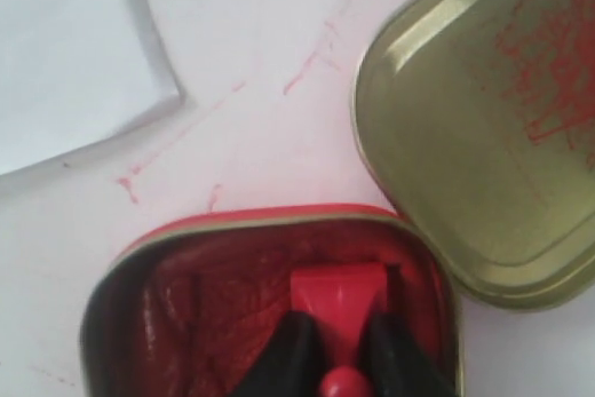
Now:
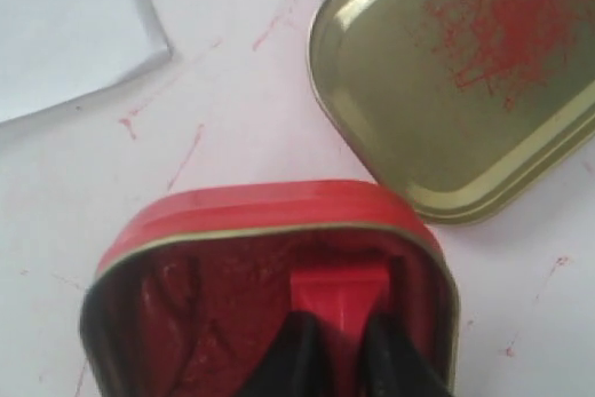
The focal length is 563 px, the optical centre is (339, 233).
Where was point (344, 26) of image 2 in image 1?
[397, 65]
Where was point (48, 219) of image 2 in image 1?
[27, 299]
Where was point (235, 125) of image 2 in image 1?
[258, 185]
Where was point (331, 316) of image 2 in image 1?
moved
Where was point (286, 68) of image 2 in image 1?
[323, 116]
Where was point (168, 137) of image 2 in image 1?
[177, 200]
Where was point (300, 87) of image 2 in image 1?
[339, 140]
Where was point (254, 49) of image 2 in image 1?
[285, 94]
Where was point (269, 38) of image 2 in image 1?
[303, 80]
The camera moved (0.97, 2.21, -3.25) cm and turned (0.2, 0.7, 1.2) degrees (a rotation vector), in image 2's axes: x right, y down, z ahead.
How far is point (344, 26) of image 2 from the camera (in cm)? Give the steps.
Same point in image 1: (397, 65)
Lens distortion: small
Corrected for the turn = (397, 65) rotated by (-0.2, -0.7, -1.2) degrees = (387, 66)
Parallax in x = 387 - 344 = 43 px
Pixels from centre = 387 - 339 = 48 px
Depth = (focal length · move right - pixels from centre · move ahead) / parallax = (563 · 0.97 - 48 · (-3.25)) / 43 = (546.11 - (-156)) / 43 = 702.11 / 43 = 16.3 cm
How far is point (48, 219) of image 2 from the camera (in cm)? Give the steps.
Same point in image 1: (27, 299)
Lens distortion: small
Corrected for the turn = (27, 299) rotated by (-0.2, -0.7, -1.2) degrees = (19, 308)
Parallax in y = 308 - 219 = 89 px
Pixels from centre = 308 - 233 = 75 px
Depth = (focal length · move down - pixels from centre · move ahead) / parallax = (563 · 2.21 - 75 · (-3.25)) / 89 = (1244.23 - (-243.75)) / 89 = 1487.98 / 89 = 16.7 cm
